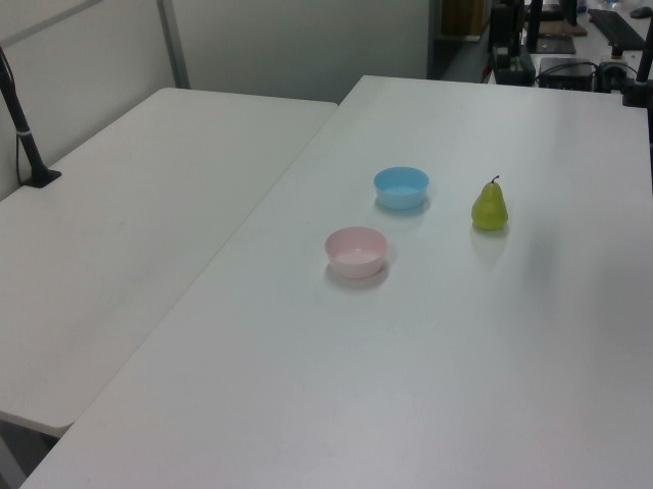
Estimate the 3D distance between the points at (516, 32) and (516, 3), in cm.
6.4
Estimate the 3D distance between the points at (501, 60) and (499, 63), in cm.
0.6
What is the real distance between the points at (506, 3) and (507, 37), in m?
0.059
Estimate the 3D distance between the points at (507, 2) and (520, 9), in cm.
5.2
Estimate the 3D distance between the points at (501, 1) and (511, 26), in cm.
4.3
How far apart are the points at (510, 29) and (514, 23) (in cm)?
1.0
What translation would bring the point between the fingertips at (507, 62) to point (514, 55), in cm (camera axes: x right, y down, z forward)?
2.2, -2.2, 3.1
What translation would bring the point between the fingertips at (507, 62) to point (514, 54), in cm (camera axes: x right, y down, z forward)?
2.2, -2.3, 3.1
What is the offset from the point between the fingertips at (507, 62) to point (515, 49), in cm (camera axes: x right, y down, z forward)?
2.2, -3.1, 2.6
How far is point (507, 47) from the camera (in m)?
1.015
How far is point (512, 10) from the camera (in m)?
1.005
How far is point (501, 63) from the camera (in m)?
1.026
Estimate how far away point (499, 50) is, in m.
1.016
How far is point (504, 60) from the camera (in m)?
1.020
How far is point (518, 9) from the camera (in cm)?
100.9
